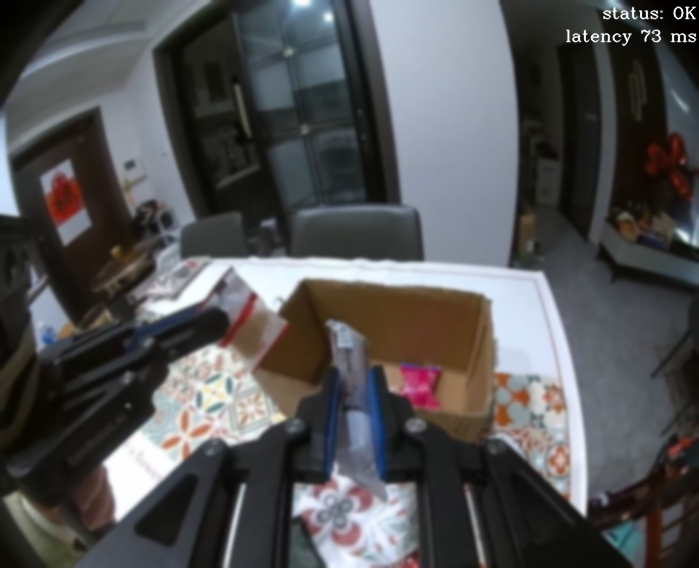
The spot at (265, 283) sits 0.66 m from the camera.
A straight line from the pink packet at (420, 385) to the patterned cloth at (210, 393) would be 0.35 m long.
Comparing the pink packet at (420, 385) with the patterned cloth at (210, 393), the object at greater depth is the patterned cloth.
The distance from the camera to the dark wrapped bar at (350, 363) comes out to 0.13 m.
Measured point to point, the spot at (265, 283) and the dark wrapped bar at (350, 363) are 0.58 m apart.
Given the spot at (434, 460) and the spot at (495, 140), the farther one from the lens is the spot at (495, 140).
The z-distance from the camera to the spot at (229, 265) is 0.79 m.
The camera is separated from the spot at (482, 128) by 0.92 m.
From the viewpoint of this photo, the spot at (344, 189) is 1.46 m away.
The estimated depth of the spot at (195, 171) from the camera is 1.63 m.
